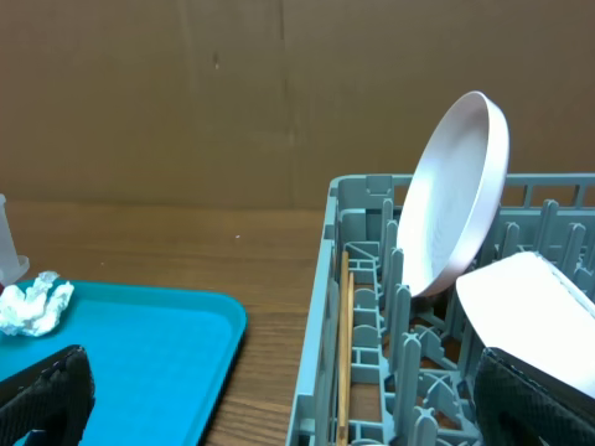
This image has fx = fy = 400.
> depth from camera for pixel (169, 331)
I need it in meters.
About 0.384 meters
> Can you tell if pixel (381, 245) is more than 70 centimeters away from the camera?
No
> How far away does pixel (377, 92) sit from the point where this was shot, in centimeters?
About 54.6 centimeters
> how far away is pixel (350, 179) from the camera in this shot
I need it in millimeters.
About 465 millimeters
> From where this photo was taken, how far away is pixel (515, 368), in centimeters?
About 8.2 centimeters
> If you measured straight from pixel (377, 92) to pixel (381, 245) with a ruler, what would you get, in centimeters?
About 22.1 centimeters
